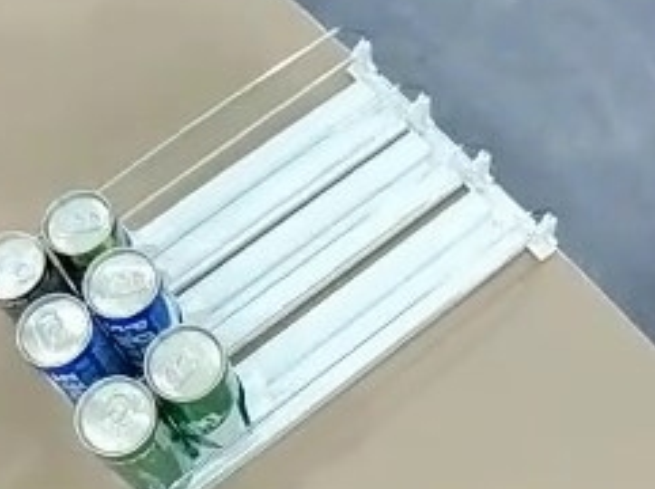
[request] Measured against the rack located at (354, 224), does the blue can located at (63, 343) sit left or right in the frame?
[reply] left
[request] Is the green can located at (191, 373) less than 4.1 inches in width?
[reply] Yep
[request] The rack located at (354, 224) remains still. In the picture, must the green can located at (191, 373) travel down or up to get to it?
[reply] up
